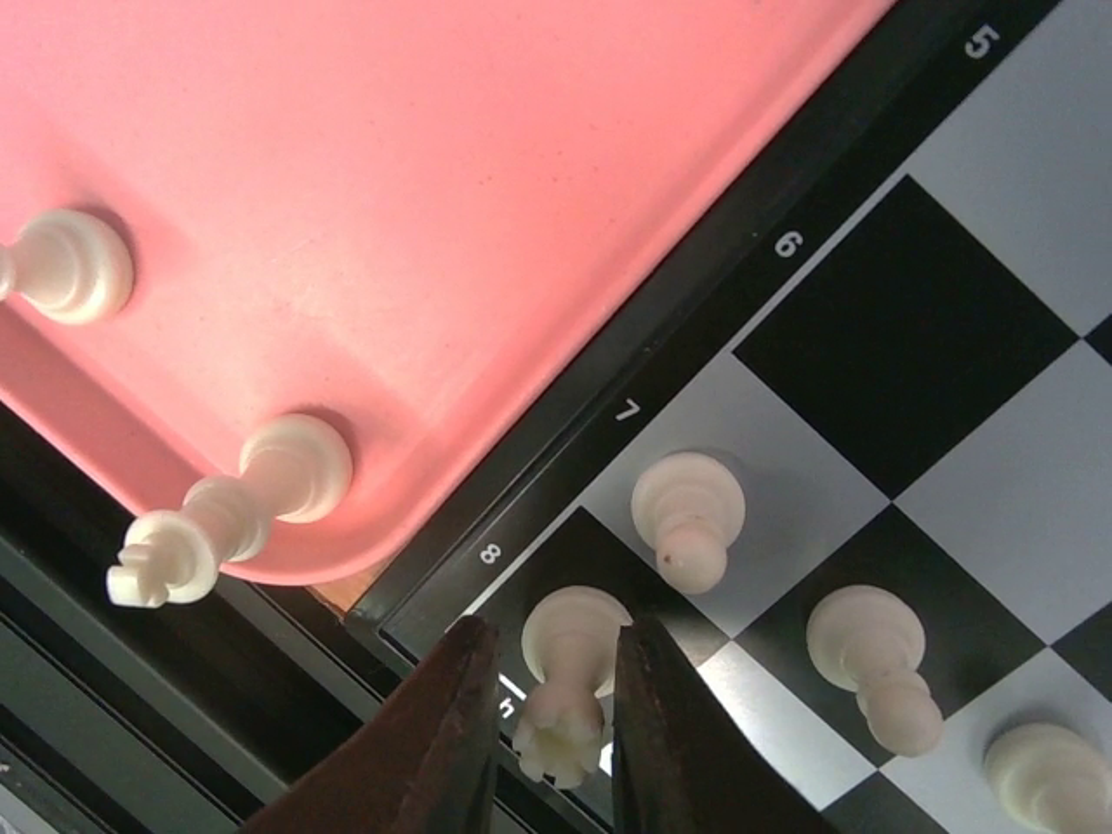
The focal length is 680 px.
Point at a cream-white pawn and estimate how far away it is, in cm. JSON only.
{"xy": [866, 642], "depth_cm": 9.2}
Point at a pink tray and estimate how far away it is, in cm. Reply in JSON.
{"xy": [388, 207], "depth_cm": 11.1}
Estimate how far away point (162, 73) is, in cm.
11.1
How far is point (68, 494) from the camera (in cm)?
15.8
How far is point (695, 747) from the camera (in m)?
0.060
